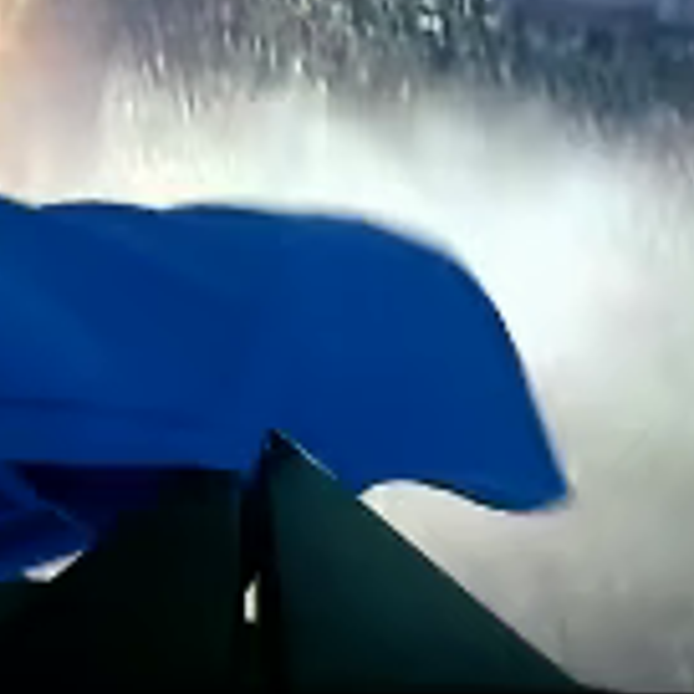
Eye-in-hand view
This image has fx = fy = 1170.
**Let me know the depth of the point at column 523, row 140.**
It's roughly 16.1 in from the lens.

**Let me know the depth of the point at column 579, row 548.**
It's roughly 16.5 in from the lens.

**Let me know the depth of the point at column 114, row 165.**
It's roughly 15.8 in from the lens.

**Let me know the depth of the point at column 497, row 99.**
It's roughly 16.0 in from the lens.

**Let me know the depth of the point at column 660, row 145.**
It's roughly 16.1 in from the lens.

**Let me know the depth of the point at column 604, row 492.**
It's roughly 16.4 in from the lens.

